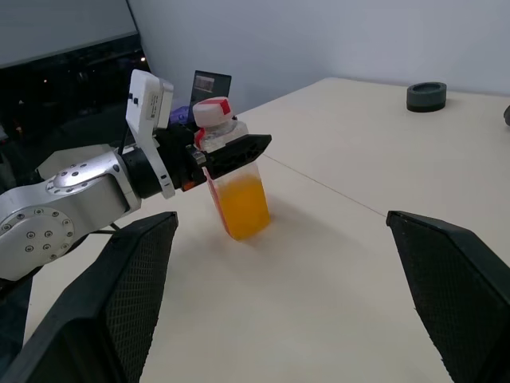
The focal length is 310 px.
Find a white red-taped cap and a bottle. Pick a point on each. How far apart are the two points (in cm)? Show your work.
White red-taped cap: pixel (211, 112), depth ≈ 28.7 cm
Bottle: pixel (237, 193), depth ≈ 34.7 cm
Difference across the image ≈ 7.8 cm
Depth difference = 34.7 - 28.7 = 6.0 cm
Total distance = sqrt(difference across the image^2 + depth difference^2) = sqrt(7.8^2 + 6.0^2) = 9.8 cm
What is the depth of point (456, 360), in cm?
7.0
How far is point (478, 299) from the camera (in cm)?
6.2
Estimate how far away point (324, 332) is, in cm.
25.1
